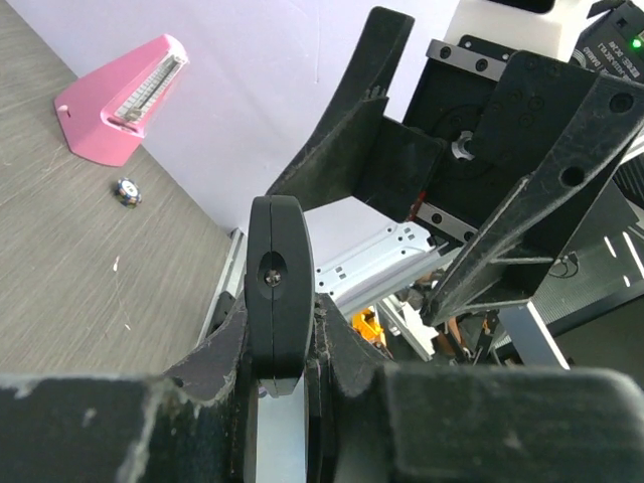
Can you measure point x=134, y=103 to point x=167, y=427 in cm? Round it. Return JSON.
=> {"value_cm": 64}
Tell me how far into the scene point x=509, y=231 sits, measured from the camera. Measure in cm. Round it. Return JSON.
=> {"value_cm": 17}
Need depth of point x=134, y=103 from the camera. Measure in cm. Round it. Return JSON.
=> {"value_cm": 59}
